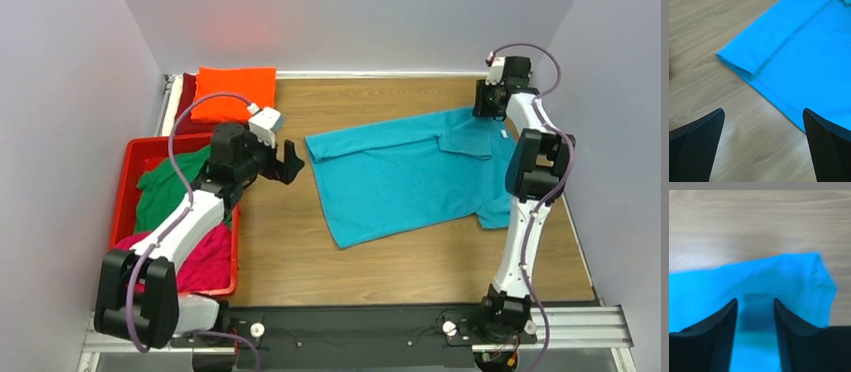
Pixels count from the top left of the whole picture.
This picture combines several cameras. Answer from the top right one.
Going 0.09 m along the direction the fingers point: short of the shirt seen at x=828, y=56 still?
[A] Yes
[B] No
A

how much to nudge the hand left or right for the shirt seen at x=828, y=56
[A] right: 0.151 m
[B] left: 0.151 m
A

